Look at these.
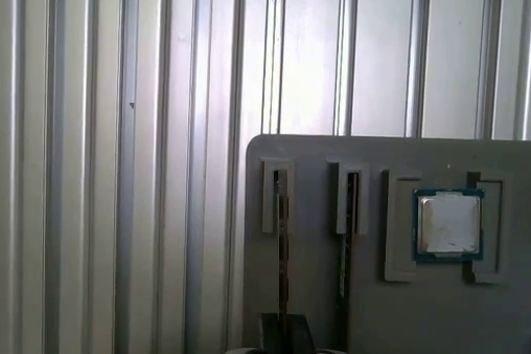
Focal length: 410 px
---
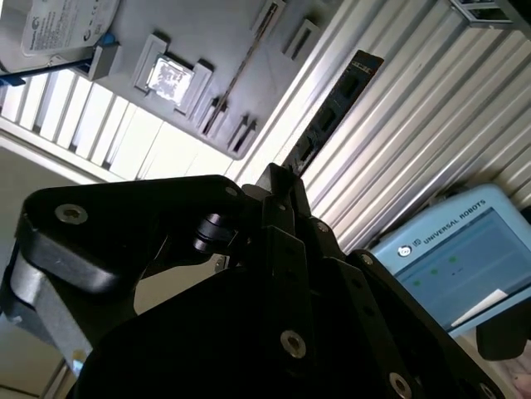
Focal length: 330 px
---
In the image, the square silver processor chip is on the left.
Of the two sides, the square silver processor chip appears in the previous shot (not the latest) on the right.
